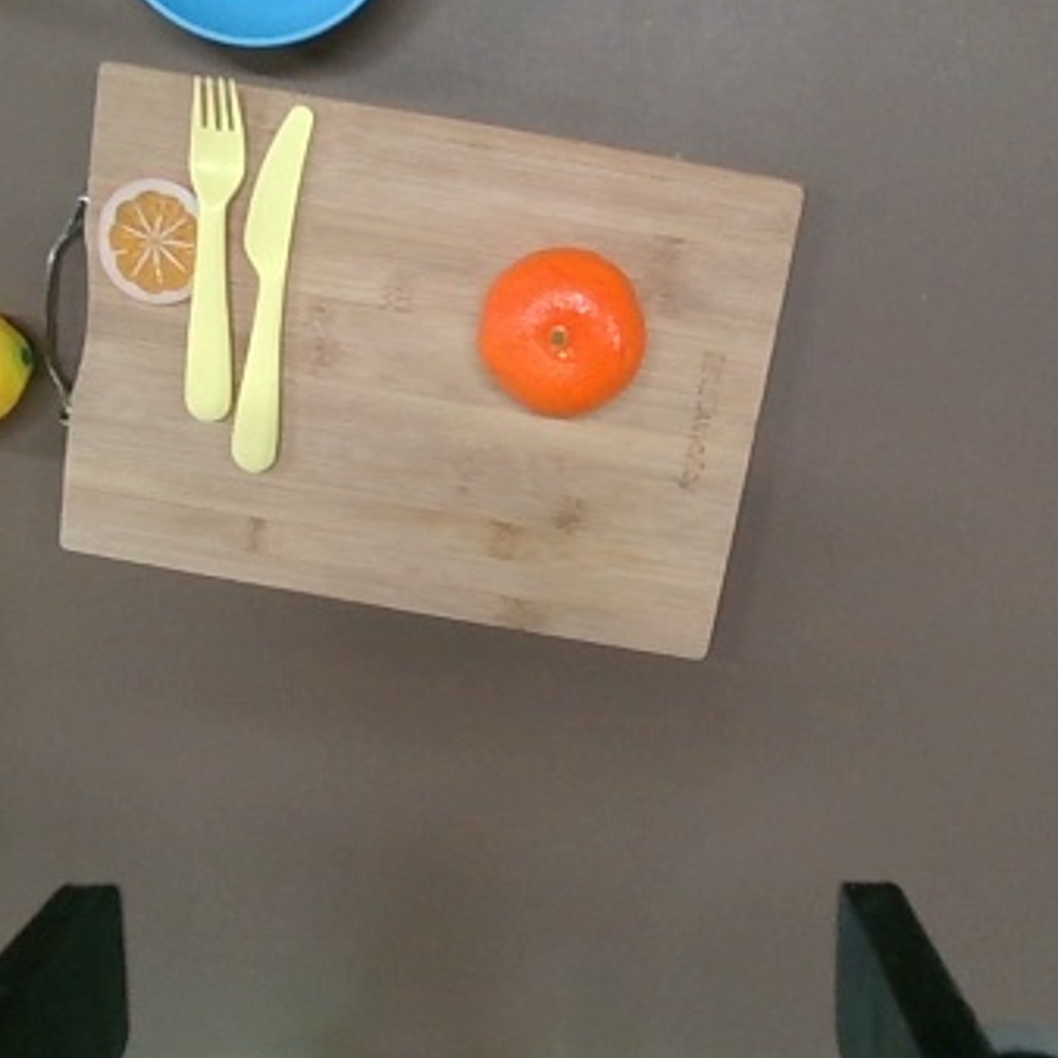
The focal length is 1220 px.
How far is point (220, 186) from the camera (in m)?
0.557
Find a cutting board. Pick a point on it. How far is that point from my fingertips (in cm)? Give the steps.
Where the fingertips would meet: at (484, 910), depth ≈ 16.4 cm
Cutting board: at (430, 499), depth ≈ 59.4 cm
Ahead = object depth - fingertip depth = 59.4 - 16.4 = 43.0 cm
Right of the fingertips ≈ -5.3 cm
Down from the fingertips ≈ -3.9 cm
Straight-line distance = √(ahead² + right² + down²) = √(43.0² + (-5.3)² + (-3.9)²) = 43.5 cm
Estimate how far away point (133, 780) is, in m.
0.640
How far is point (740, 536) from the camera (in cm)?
60.8
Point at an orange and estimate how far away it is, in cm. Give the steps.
Location: (561, 314)
Edges: (561, 248), (561, 414)
Span in the image = 414 - 248 = 166 px
Actual span ≈ 7.3 cm
Depth = focal length · actual span / span in the image = 1220 · 7.3 / 166 = 53.7 cm
